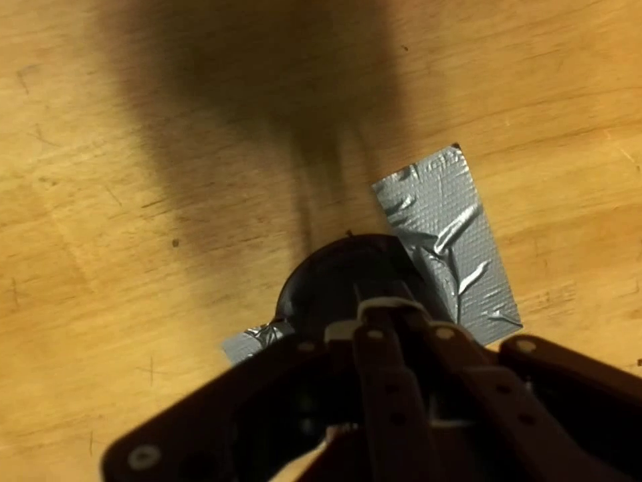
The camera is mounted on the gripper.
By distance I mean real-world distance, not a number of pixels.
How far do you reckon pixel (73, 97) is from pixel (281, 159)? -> 4.0 inches
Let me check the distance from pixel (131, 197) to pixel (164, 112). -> 1.8 inches
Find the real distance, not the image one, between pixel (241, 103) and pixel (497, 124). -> 5.0 inches
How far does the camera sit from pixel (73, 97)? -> 8.7 inches
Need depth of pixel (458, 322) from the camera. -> 11.5 inches
